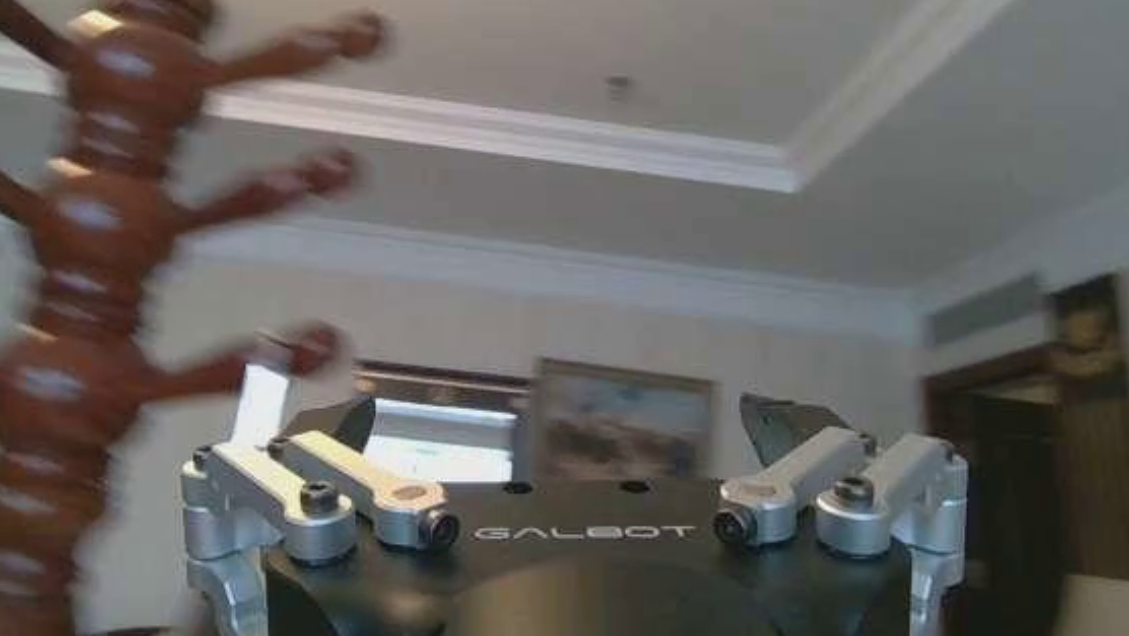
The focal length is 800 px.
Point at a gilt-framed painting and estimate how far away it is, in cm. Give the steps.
Position in the image: (618, 425)
Edge pixels: (522, 417), (713, 426)
Size in pixels = sqrt((713 - 522)^2 + (426 - 417)^2) = 191 px
Real size ≈ 84.1 cm
Distance = focal length * real size / size in pixels = 800 * 84.1 / 191 = 352.3 cm
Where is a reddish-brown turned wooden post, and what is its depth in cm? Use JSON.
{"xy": [90, 238], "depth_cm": 41.1}
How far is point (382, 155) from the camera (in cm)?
289.4
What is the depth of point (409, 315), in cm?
355.4
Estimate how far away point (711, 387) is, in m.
3.569
